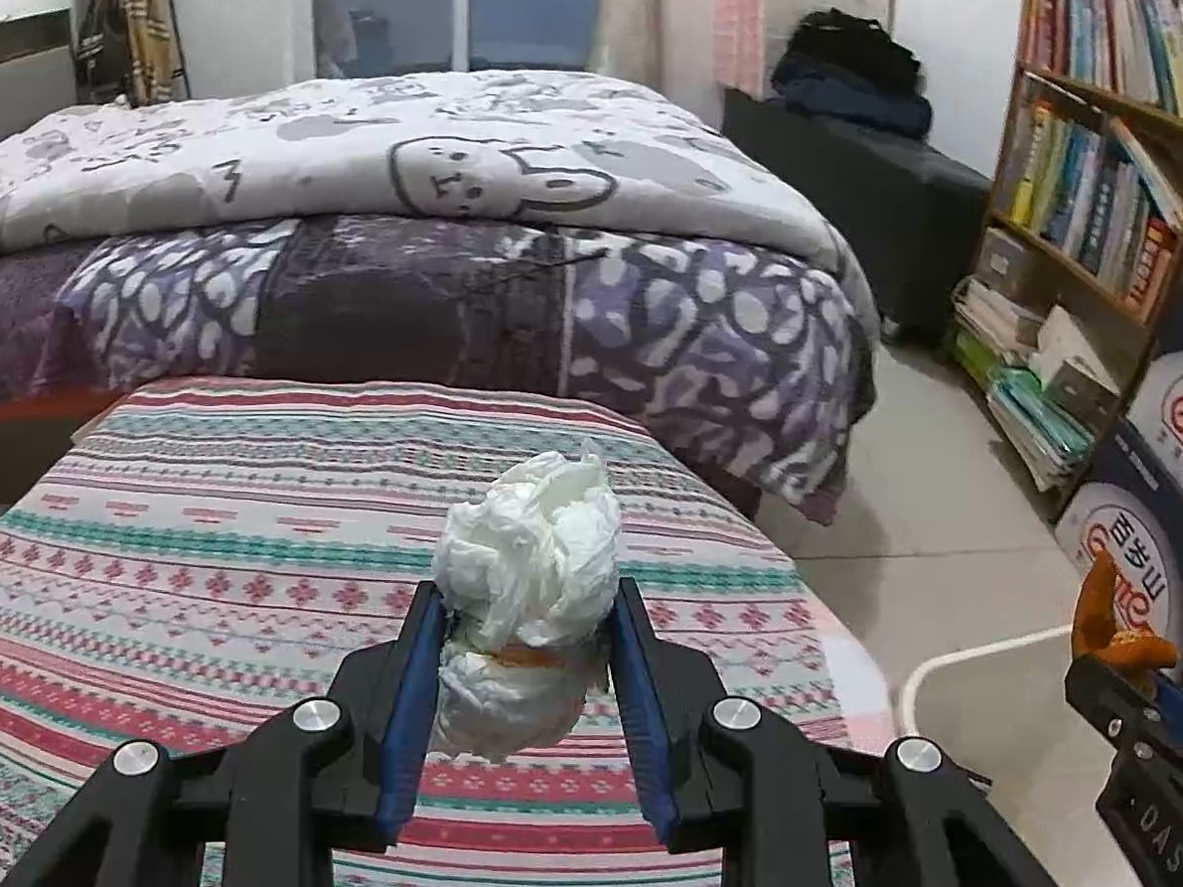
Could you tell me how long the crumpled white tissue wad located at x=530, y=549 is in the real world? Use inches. A ruler laid along the crumpled white tissue wad located at x=530, y=549 would read about 2.2 inches.
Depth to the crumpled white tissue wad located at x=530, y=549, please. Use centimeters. The crumpled white tissue wad located at x=530, y=549 sits 10.5 centimeters from the camera.
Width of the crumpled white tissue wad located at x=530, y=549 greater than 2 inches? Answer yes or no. No.
